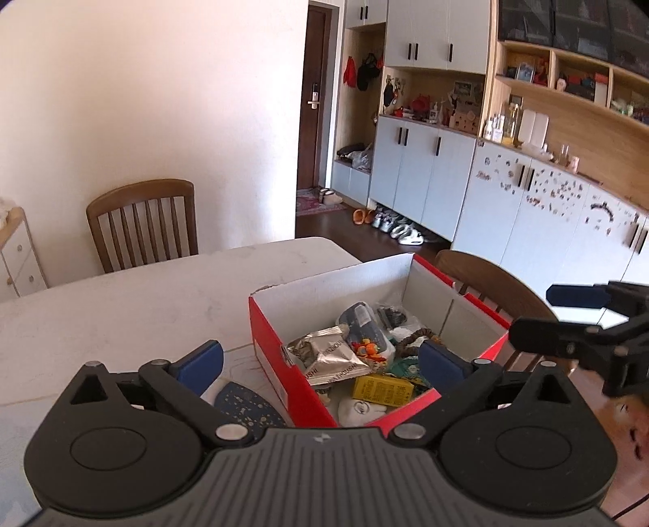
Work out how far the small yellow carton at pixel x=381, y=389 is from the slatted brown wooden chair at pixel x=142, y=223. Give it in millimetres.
1147mm

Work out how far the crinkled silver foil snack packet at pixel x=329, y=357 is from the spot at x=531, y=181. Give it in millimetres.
1803mm

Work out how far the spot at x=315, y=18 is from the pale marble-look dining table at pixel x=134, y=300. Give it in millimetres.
3237mm

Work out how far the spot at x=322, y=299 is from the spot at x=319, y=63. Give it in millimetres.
3121mm

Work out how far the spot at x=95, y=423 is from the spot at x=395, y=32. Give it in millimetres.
2829mm

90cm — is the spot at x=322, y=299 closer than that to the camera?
Yes

